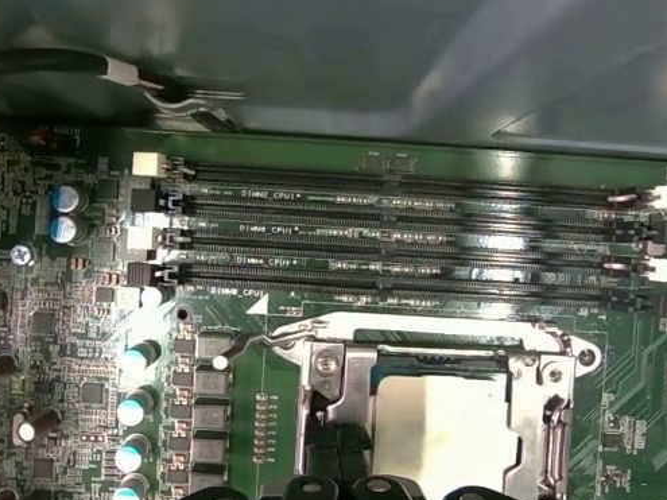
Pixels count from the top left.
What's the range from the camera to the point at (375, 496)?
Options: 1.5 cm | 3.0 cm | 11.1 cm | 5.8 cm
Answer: 11.1 cm
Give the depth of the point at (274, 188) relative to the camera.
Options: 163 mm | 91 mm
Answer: 163 mm
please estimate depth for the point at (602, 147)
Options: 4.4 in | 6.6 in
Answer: 6.6 in
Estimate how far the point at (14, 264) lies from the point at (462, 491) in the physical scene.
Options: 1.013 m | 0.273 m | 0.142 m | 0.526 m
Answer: 0.142 m
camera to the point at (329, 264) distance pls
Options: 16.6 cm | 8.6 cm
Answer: 16.6 cm
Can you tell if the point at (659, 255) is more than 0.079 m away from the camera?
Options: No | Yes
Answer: Yes
